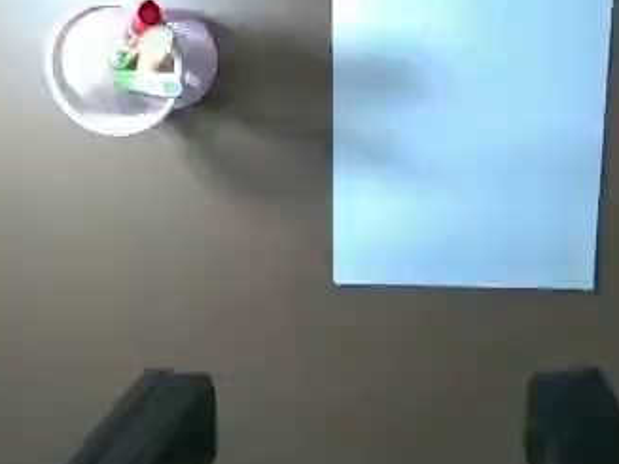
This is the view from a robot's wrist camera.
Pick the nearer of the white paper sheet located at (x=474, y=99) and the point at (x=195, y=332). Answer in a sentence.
The white paper sheet located at (x=474, y=99) is nearer.
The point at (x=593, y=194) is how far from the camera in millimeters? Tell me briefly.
559 mm or so.
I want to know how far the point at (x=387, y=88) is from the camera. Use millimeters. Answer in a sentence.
I'd estimate 559 mm.
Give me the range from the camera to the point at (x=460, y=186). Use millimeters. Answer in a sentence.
The depth is 574 mm.
